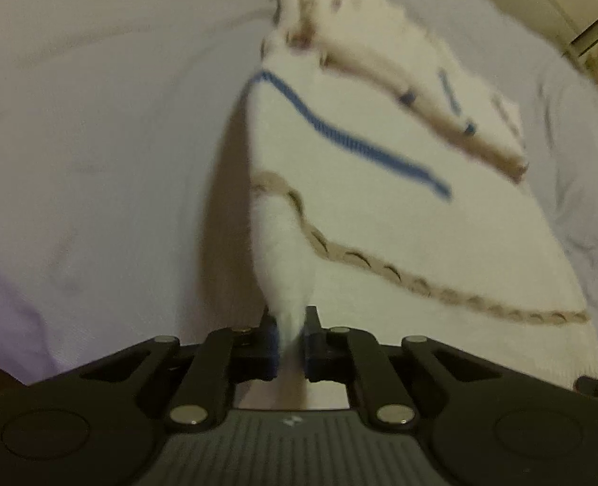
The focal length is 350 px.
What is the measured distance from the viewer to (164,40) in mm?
266

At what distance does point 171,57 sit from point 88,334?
0.763ft

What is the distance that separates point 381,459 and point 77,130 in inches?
10.25

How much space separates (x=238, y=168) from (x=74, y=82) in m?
0.155

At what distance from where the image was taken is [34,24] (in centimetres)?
20.3

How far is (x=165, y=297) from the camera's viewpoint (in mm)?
200

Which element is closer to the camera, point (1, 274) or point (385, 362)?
point (385, 362)

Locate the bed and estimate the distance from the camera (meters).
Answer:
[63,116], 0.204 meters

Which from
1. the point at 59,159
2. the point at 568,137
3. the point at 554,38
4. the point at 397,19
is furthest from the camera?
the point at 554,38

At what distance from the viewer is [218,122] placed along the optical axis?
26.0 centimetres

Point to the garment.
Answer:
(394,220)

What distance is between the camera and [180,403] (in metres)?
0.065

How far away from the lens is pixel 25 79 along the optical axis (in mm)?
193

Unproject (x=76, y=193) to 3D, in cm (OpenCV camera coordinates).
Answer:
(-14.4, -3.1, 19.6)

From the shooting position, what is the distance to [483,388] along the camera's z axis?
0.212 ft

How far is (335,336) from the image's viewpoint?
10.8 cm

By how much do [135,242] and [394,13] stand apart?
20.07 inches

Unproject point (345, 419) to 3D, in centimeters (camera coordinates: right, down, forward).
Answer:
(0.9, 3.4, 6.2)

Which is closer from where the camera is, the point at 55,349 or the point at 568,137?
the point at 55,349
